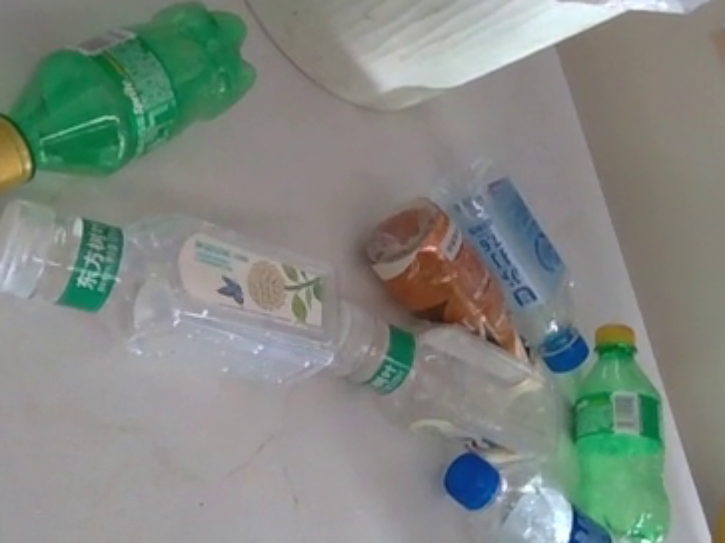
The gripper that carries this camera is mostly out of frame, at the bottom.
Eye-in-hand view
The small green bottle at (114, 96) sits 28.4 cm from the gripper's fingertips.
Distance from the fingertips to the green label at (92, 282): 26.0 cm.
In its own frame, the gripper should go toward the blue-capped bottle at (528, 526) by 12.9 cm right and 29.3 cm down.
